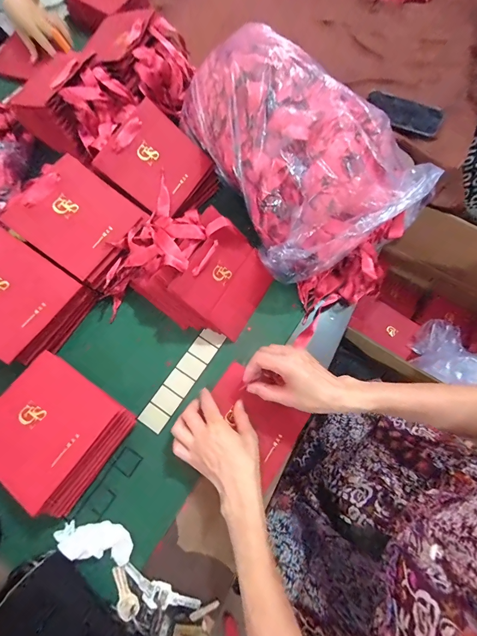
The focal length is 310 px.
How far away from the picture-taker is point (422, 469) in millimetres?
419

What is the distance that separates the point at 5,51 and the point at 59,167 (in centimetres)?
51.7

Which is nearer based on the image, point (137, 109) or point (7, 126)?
point (137, 109)

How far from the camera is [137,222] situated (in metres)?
0.486

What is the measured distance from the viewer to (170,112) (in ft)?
1.973

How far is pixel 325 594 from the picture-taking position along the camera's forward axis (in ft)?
1.338

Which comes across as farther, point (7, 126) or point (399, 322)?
point (399, 322)

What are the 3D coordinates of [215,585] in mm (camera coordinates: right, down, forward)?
(-30, 341, 394)

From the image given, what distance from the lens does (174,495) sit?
42.9 centimetres

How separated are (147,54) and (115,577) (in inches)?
31.89

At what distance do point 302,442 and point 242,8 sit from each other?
1.252 meters

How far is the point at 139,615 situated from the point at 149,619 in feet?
0.042

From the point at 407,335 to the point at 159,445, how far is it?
685 mm

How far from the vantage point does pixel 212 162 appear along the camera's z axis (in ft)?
1.761

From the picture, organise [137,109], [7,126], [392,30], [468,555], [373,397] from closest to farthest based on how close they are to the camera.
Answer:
[468,555], [373,397], [137,109], [7,126], [392,30]

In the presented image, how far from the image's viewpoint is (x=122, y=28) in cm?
55.2

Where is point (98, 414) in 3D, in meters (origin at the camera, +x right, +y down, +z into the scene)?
(-0.193, 0.134, 0.425)

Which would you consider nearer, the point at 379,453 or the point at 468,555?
the point at 468,555

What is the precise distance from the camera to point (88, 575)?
380mm

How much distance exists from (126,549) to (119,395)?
0.641 feet

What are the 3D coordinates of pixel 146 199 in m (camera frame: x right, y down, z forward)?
(-0.149, -0.192, 0.500)

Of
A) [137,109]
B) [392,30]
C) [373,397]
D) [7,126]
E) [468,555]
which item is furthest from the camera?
[392,30]

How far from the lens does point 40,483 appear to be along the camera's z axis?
357mm
